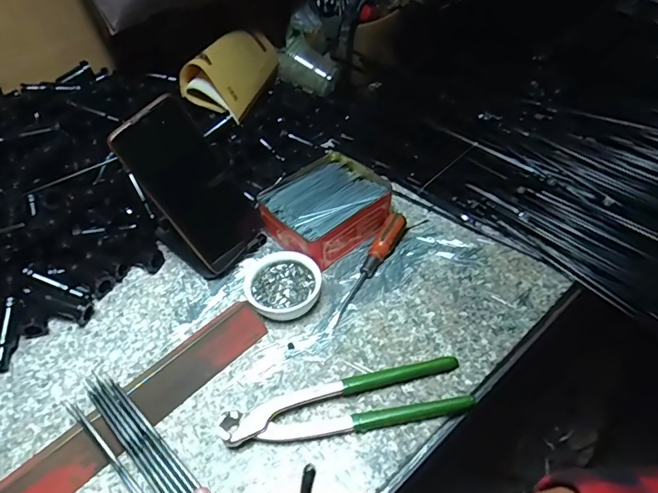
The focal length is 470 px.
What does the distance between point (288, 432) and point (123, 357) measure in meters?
0.18

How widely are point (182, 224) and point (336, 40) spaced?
16.06 inches

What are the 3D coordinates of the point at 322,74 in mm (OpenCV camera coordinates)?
(-11, -259, 701)

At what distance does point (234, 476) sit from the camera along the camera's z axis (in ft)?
1.16

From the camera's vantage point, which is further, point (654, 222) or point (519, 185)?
point (519, 185)

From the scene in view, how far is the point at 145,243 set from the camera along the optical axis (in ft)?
1.63

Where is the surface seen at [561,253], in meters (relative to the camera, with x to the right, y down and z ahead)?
(0.233, 0.007, 0.483)

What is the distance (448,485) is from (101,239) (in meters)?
0.72

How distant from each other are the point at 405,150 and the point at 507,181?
0.13 m

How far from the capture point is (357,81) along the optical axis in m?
0.75

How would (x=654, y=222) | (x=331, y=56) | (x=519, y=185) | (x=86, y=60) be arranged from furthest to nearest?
(x=331, y=56), (x=86, y=60), (x=519, y=185), (x=654, y=222)

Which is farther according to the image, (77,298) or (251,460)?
(77,298)

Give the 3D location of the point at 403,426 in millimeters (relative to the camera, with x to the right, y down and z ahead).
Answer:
(58, 143, 373)

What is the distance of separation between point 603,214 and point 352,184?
252 mm

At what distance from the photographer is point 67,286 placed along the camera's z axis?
464 mm

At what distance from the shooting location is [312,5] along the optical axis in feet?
2.31

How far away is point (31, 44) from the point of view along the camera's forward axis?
54.9 cm

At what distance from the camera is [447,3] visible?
652 millimetres

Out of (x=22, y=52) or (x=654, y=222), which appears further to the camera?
(x=22, y=52)

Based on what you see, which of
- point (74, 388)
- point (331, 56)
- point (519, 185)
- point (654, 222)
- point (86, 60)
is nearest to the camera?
point (74, 388)

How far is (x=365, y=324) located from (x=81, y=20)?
518 mm

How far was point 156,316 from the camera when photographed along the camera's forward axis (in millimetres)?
459

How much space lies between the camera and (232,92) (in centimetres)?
59.2
